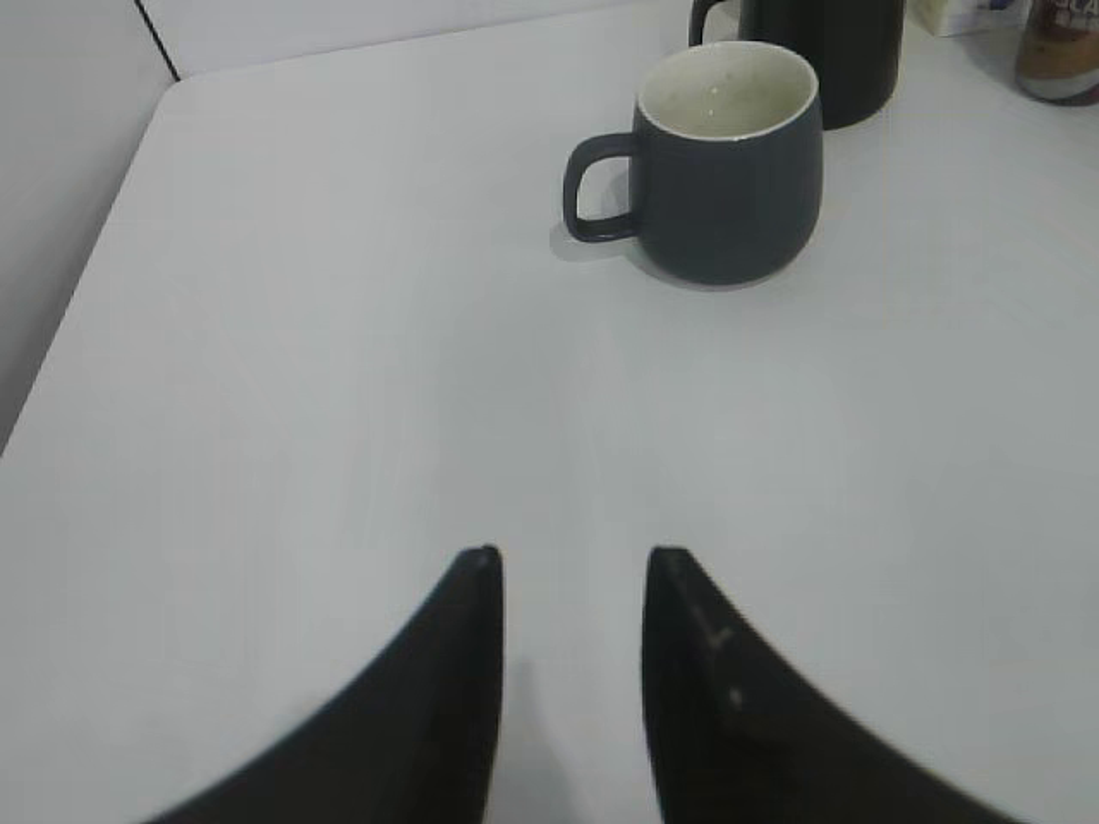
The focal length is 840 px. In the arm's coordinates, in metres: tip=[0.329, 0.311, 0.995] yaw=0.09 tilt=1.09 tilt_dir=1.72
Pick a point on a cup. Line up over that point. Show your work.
Cup: pixel (723, 146)
Where the gripper would land: below the image
Offset right in the image ≈ 0.057 m
Offset up in the image ≈ 0.254 m
Image right, in the arm's axes = (cos(yaw), sin(yaw)) = (cos(0.09), sin(0.09)) = (0.996, 0.090)
Image up, in the arm's axes = (-sin(yaw), cos(yaw)) = (-0.090, 0.996)
Move = offset right × image right + offset up × image up = 0.057 × (0.996, 0.090) + 0.254 × (-0.090, 0.996) = (0.034, 0.258) m
Target = tip + move = (0.329, 0.311) + (0.034, 0.258) = (0.363, 0.569) m
Distance to move = √(0.034² + 0.258²) = 0.260 m
Already lined up (within 0.02 m)? 0.260 ≥ 0.02, so no
